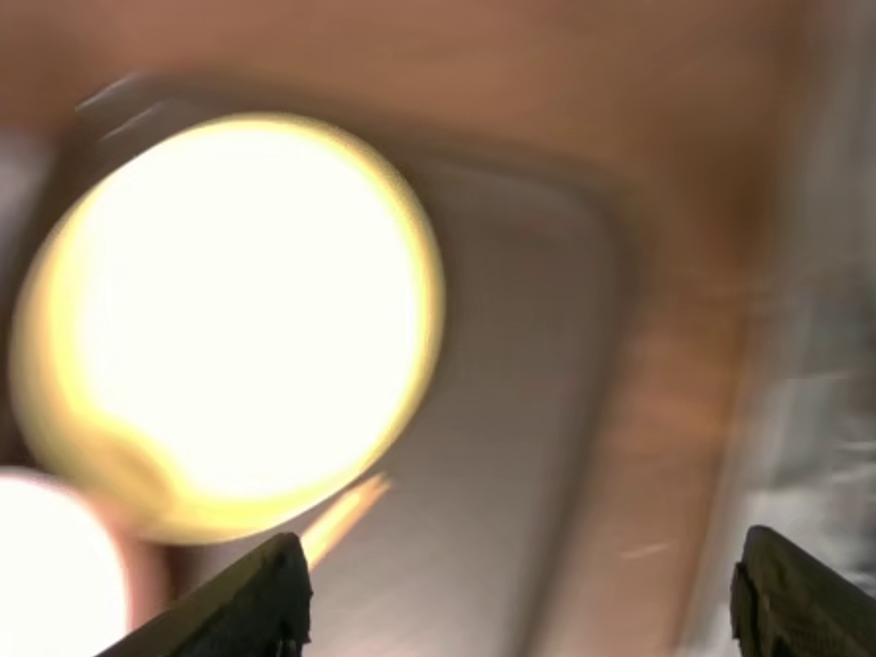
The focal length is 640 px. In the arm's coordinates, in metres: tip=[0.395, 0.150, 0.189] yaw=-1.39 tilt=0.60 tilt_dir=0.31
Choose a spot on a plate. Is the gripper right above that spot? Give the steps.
Plate: at (231, 318)
Going straight down, the gripper lands at: (550, 502)
Offset right in the image ≈ -0.152 m
Offset up in the image ≈ 0.084 m
Image right, in the arm's axes = (cos(yaw), sin(yaw)) = (cos(-1.39), sin(-1.39)) = (0.180, -0.984)
Image up, in the arm's axes = (-sin(yaw), cos(yaw)) = (0.984, 0.180)
Move = offset right × image right + offset up × image up = -0.152 × (0.180, -0.984) + 0.084 × (0.984, 0.180) = (0.055, 0.165) m
Goal = tip + move = (0.395, 0.150) + (0.055, 0.165) = (0.450, 0.315) m
Distance to move = √(0.055² + 0.165²) = 0.174 m
Lined up (within 0.02 m)? 0.174 ≥ 0.02, so no
